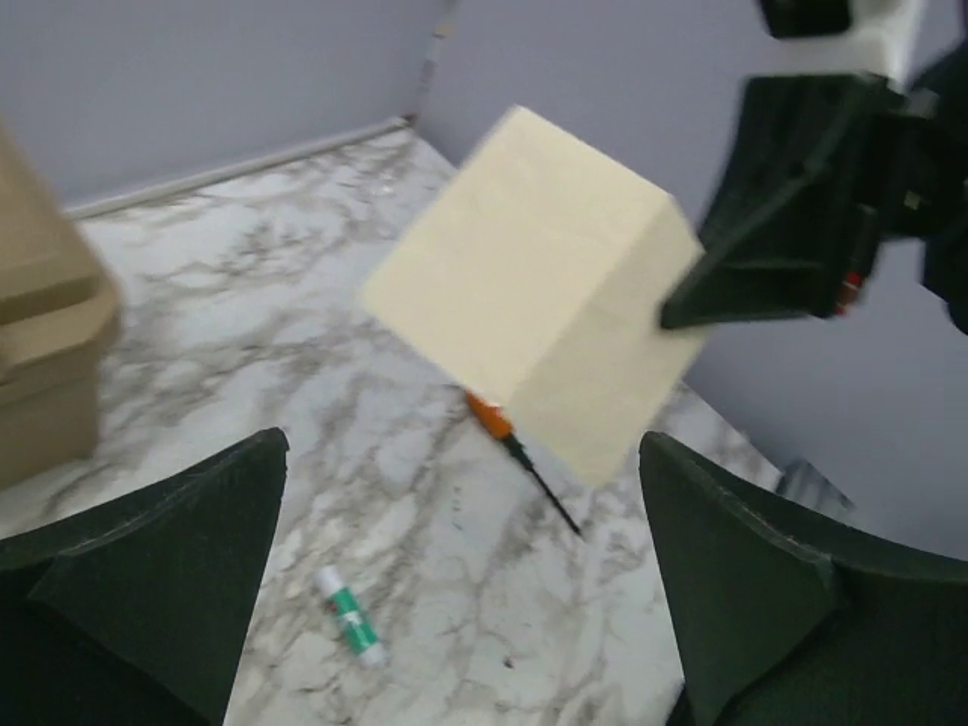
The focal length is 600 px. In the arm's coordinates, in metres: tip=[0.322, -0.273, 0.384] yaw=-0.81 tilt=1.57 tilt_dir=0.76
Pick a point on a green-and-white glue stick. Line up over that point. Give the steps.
Green-and-white glue stick: at (354, 623)
Where the gripper would land: (277, 708)
Offset right in the image ≈ 0.042 m
Offset up in the image ≈ 0.057 m
Image right, in the arm's axes = (cos(yaw), sin(yaw)) = (cos(-0.81), sin(-0.81)) = (0.689, -0.724)
Image up, in the arm's axes = (-sin(yaw), cos(yaw)) = (0.724, 0.689)
Move = offset right × image right + offset up × image up = 0.042 × (0.689, -0.724) + 0.057 × (0.724, 0.689) = (0.070, 0.009) m
Goal = tip + move = (0.322, -0.273) + (0.070, 0.009) = (0.392, -0.264) m
Distance to move = √(0.070² + 0.009²) = 0.071 m
Lined up already (within 0.02 m)? 0.071 ≥ 0.02, so no
